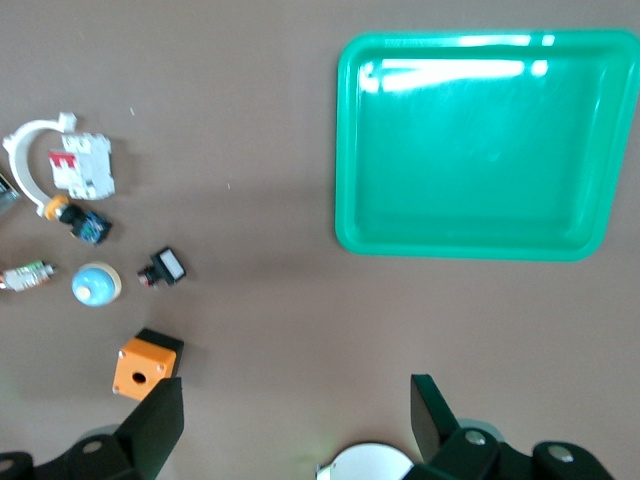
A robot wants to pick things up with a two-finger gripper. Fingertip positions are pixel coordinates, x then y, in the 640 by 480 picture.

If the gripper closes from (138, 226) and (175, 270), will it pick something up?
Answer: No

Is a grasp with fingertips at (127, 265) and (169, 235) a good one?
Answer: No

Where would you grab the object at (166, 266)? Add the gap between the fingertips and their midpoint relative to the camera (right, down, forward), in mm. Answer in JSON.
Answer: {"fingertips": [[154, 239], [182, 289]], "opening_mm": 84, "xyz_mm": [-225, 34, 565]}

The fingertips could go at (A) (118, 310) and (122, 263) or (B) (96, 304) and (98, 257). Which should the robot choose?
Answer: B

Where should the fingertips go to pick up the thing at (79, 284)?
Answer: [[82, 259], [117, 303]]

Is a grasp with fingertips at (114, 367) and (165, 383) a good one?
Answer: Yes

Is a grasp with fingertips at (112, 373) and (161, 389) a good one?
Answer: Yes

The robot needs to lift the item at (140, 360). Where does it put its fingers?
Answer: [[122, 344], [164, 375]]

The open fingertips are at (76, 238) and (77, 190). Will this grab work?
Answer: Yes

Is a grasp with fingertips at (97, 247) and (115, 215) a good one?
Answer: Yes

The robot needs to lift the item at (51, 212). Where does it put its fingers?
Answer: [[82, 245], [116, 209]]

